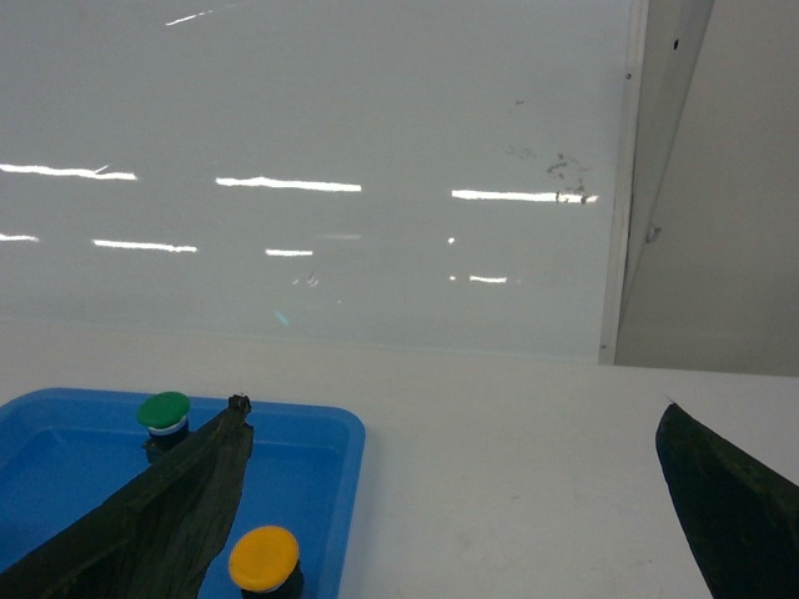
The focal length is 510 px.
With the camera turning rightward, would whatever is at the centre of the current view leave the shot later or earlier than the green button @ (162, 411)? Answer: later
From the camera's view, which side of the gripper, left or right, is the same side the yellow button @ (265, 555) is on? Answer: left
